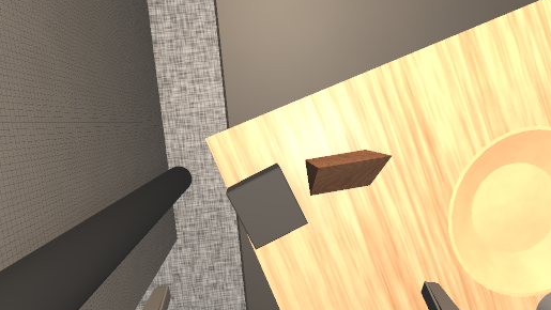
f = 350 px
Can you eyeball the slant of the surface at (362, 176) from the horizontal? Approximately 60 degrees.
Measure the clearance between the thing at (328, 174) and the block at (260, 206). Approximately 0.5 inches.
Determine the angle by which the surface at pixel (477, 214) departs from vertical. Approximately 89 degrees.
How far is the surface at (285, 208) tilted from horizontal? Approximately 0 degrees.
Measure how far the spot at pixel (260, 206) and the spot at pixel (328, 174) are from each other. Approximately 2.3 inches.
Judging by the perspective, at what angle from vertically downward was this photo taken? Approximately 7 degrees.
